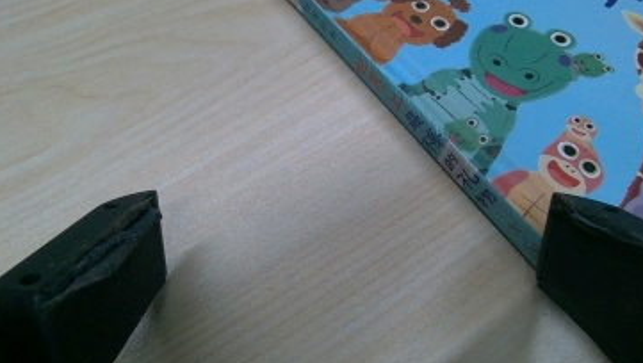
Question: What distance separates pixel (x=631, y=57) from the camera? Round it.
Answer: roughly 5 inches

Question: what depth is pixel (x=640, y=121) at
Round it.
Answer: roughly 5 inches

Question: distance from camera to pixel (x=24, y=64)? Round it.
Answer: roughly 5 inches

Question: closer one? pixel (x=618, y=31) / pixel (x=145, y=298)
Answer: pixel (x=145, y=298)

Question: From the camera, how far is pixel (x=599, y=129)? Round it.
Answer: roughly 5 inches

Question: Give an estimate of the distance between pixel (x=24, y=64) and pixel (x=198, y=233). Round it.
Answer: roughly 4 inches

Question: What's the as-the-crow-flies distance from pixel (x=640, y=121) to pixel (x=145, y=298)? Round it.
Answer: roughly 6 inches

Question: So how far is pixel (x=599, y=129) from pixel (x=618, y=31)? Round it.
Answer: roughly 2 inches

